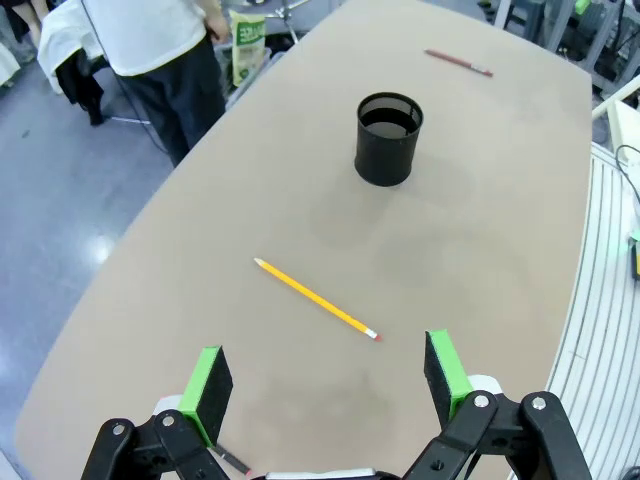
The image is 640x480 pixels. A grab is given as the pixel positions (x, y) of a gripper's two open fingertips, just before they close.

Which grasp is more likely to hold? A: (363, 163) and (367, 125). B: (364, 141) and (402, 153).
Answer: A

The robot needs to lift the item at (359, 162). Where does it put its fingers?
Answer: [[349, 139], [417, 156]]

